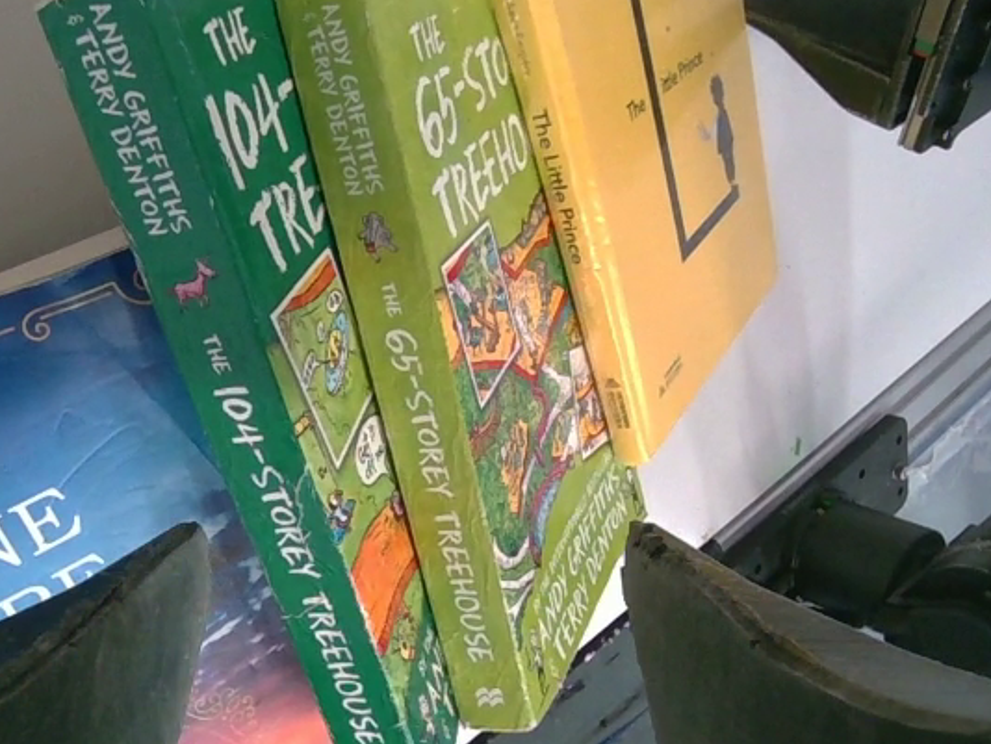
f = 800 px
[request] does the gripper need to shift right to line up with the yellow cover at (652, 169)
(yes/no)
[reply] Yes.
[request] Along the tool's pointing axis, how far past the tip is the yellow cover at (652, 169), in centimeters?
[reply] 16.7
